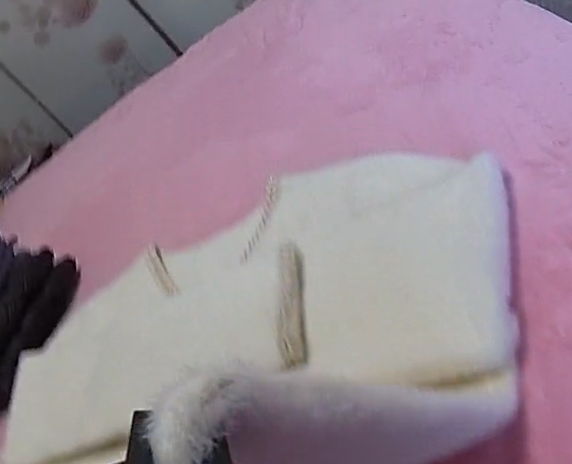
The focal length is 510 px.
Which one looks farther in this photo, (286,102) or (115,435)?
(286,102)

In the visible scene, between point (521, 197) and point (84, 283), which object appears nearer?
point (521, 197)

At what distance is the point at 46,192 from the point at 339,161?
1.126 meters

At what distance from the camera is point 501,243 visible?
0.325 metres

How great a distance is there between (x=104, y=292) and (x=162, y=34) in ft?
6.043

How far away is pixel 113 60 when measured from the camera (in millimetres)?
2200

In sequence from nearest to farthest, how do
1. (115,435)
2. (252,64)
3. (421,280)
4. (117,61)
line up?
1. (421,280)
2. (115,435)
3. (252,64)
4. (117,61)

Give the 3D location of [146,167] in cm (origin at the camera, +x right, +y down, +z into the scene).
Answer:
(-25.9, -12.4, 94.0)

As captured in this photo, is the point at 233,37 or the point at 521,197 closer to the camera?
the point at 521,197

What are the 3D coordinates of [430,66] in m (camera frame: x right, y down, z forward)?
(0.174, -0.193, 0.564)

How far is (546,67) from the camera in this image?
1.462 feet

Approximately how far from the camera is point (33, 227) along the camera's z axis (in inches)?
46.46

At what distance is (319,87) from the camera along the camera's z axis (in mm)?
698

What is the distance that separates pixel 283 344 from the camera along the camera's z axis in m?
0.388

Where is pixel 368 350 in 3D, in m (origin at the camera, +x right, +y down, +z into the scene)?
(0.058, 0.078, 0.340)

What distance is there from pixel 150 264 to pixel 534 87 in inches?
18.56

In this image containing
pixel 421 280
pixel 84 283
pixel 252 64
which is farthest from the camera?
pixel 252 64

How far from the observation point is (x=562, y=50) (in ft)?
1.477

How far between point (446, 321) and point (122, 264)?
1.634ft

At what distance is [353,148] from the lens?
538mm

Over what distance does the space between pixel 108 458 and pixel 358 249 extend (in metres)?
0.285

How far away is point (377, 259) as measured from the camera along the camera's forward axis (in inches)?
15.48

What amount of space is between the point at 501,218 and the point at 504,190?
3.3 centimetres
